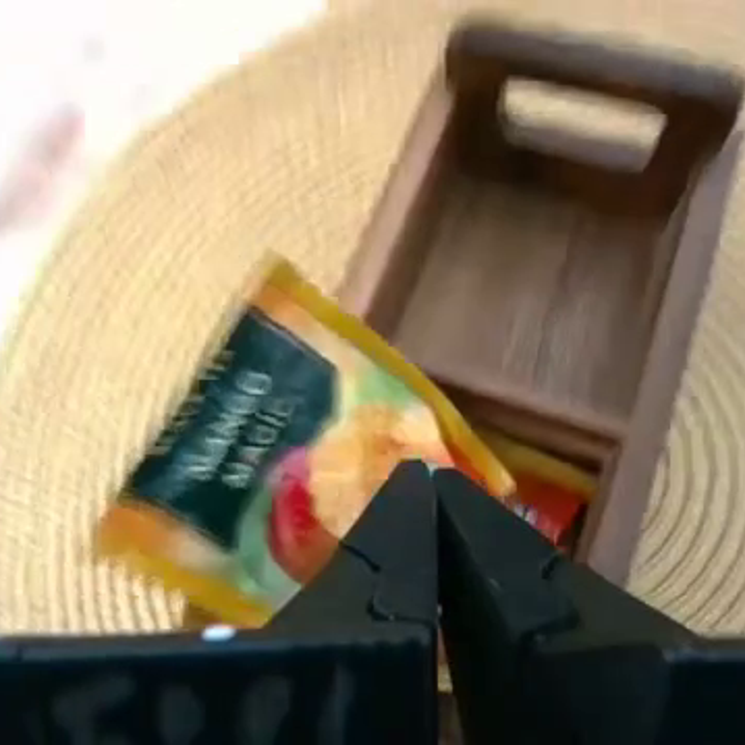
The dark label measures 21 millimeters across.
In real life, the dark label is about 41 millimeters long.
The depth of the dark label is 133 millimeters.
